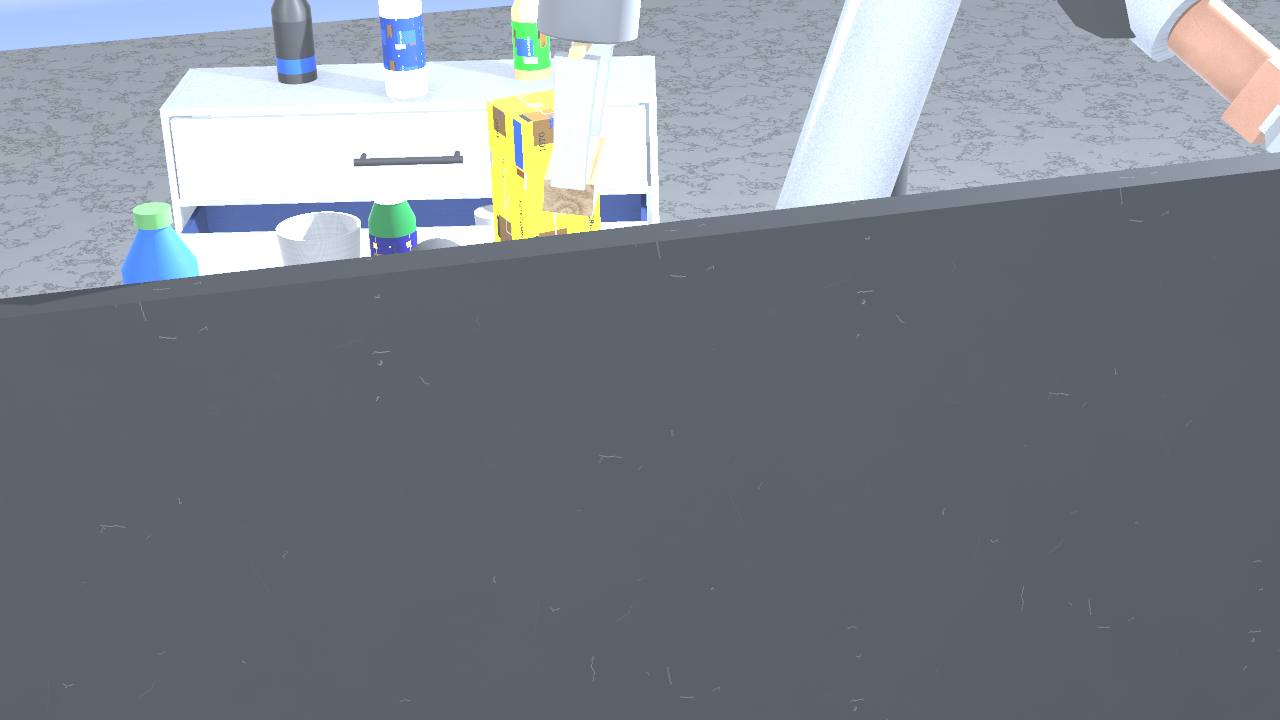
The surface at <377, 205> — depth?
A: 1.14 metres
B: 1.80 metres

B

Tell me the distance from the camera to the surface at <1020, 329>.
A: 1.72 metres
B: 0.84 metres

B

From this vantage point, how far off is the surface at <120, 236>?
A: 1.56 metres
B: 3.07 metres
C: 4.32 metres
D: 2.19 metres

C

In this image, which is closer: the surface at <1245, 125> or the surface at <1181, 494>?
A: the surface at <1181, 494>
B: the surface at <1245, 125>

A

